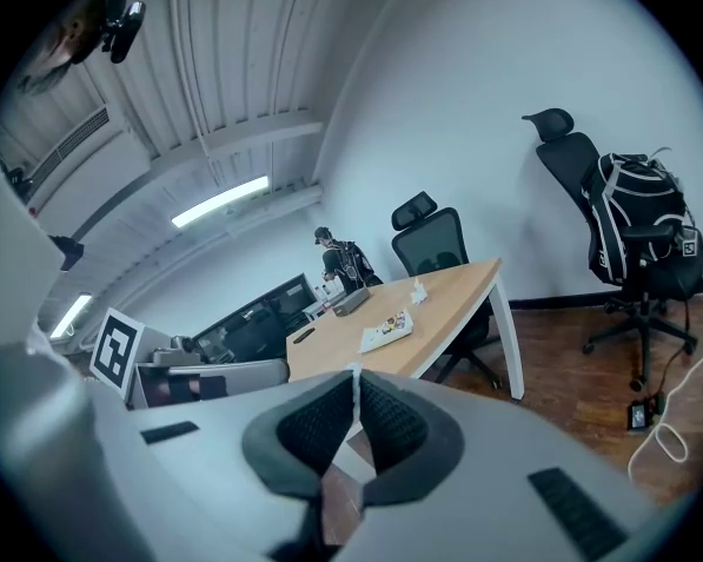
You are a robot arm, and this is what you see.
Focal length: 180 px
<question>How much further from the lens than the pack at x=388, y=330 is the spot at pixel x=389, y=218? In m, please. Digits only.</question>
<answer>1.56</answer>
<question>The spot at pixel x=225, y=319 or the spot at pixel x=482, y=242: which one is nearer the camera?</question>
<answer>spot at pixel x=482, y=242</answer>
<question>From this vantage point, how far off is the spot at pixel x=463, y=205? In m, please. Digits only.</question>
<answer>1.23</answer>
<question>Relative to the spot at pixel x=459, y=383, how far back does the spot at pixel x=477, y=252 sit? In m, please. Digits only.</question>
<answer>0.38</answer>
